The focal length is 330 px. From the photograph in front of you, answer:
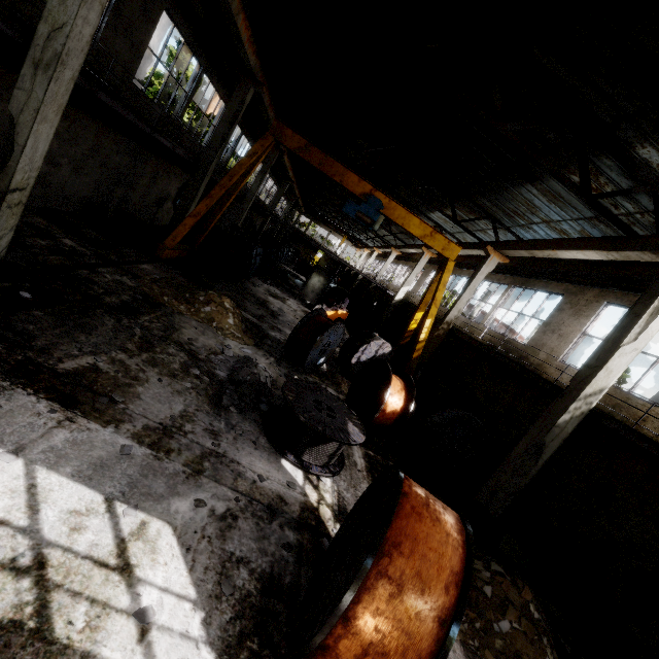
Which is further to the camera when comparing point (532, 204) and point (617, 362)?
point (532, 204)

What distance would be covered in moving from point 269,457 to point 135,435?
229 centimetres

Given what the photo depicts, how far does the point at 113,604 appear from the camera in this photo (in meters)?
2.99

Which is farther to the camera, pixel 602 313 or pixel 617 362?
pixel 602 313

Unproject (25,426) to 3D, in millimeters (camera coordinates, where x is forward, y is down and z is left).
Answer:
(3979, 1175, 3674)

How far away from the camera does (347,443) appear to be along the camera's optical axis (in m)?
6.32

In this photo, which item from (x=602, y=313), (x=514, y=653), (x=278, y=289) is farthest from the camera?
(x=278, y=289)

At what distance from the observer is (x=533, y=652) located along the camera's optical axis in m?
5.08

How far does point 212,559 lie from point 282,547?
103 centimetres

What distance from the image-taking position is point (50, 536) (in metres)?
3.17

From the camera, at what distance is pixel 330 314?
2244 cm

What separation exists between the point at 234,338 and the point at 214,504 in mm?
6186

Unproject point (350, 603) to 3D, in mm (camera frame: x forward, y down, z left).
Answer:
(2756, 2295, -177)

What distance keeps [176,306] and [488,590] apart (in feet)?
32.2

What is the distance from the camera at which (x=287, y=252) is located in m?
41.4

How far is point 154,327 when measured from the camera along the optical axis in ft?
26.1

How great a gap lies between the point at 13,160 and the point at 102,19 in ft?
21.8

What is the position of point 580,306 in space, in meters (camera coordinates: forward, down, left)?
(12.73, -0.90, -9.69)

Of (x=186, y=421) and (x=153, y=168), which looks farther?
(x=153, y=168)

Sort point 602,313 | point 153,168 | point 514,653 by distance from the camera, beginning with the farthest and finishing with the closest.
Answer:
point 153,168 > point 602,313 > point 514,653

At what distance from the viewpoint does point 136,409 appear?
526cm

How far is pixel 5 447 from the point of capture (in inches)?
144

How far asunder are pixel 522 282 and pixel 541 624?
14857 mm
